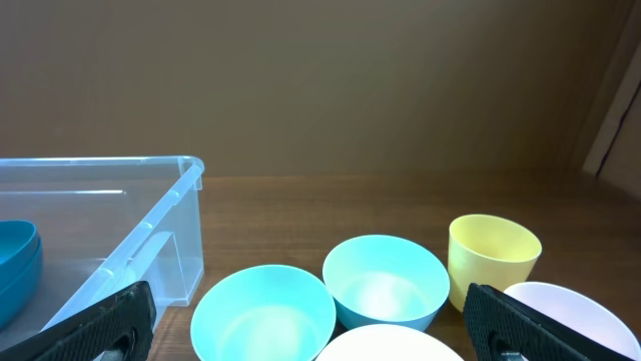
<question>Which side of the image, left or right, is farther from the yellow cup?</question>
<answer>Left.</answer>
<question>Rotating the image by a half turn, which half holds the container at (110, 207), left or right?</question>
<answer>Right.</answer>
